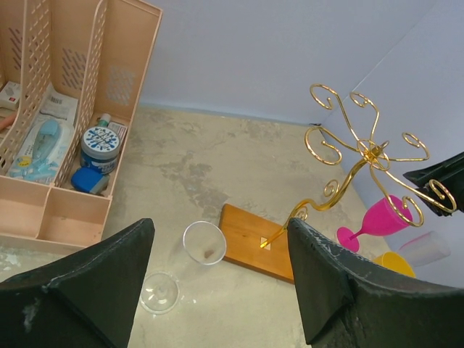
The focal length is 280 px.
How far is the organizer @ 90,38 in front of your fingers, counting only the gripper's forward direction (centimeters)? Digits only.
33.0

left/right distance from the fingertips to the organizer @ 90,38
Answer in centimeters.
19.4 to the left

